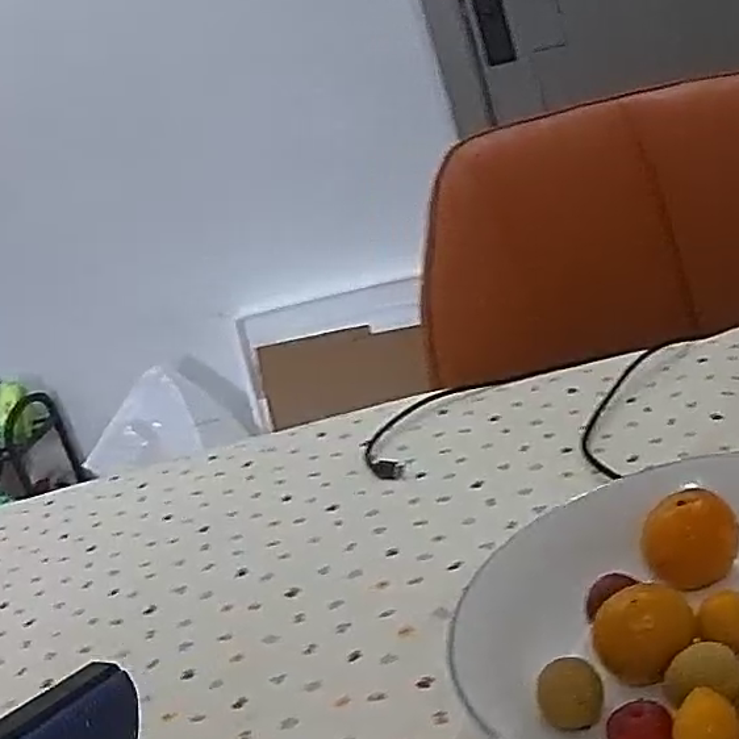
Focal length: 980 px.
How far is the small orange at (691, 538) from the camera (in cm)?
40.0
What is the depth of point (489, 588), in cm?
38.9
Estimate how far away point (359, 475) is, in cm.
60.6
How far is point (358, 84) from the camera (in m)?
1.72
